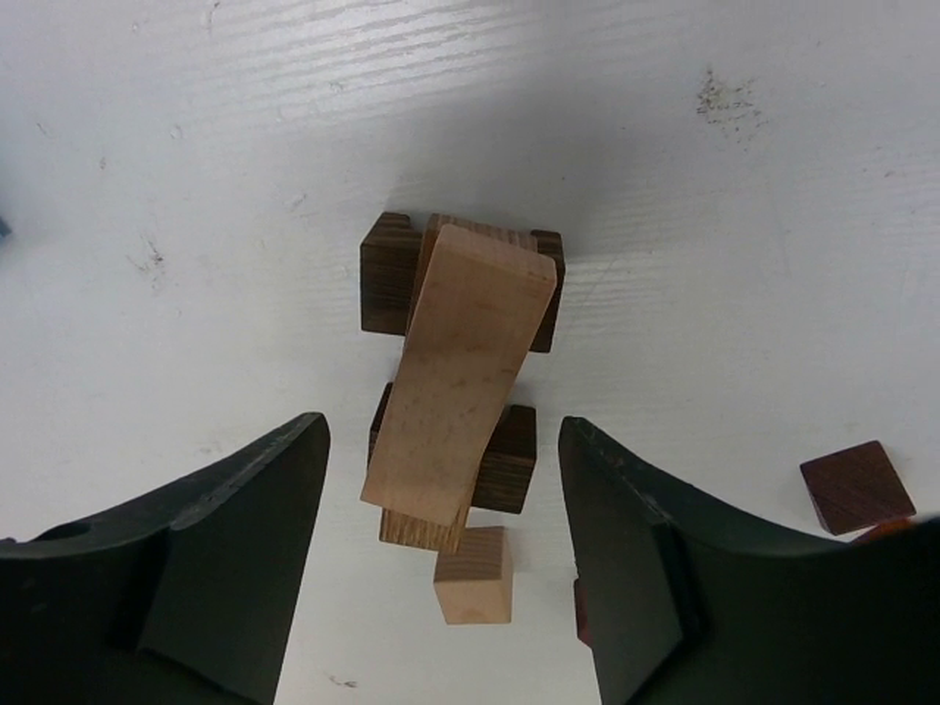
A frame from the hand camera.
To make the tan cube at (472, 576) bump the dark brown cube at (857, 491) by a sideways shove, should the shove go rightward or leftward, as the camera sees it?
Answer: rightward
Which is horizontally closer to the right edge of the image, the dark brown cube at (857, 491) or the tan cube at (472, 576)?
Answer: the dark brown cube
